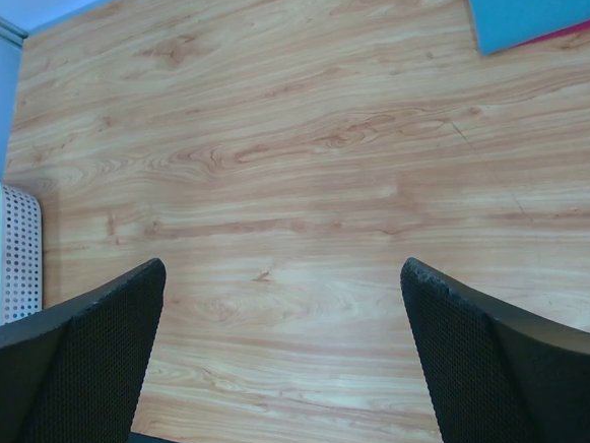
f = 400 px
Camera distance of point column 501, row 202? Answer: I'd say 377 mm.
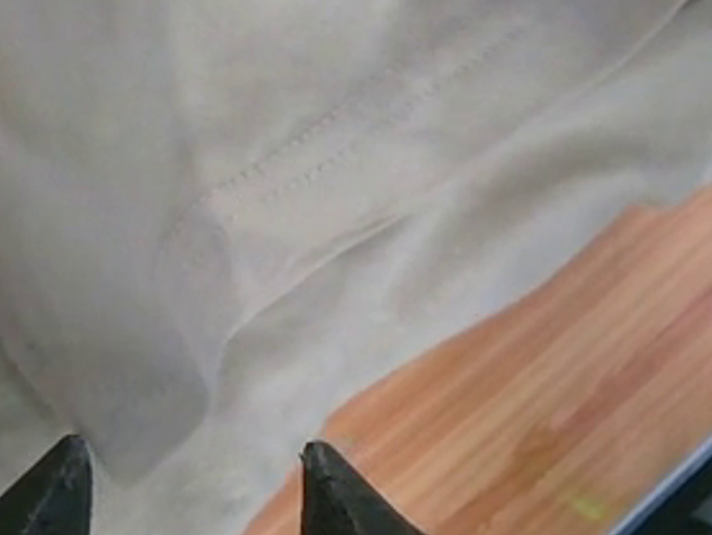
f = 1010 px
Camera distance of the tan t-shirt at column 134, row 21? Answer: I'd say 147 mm.
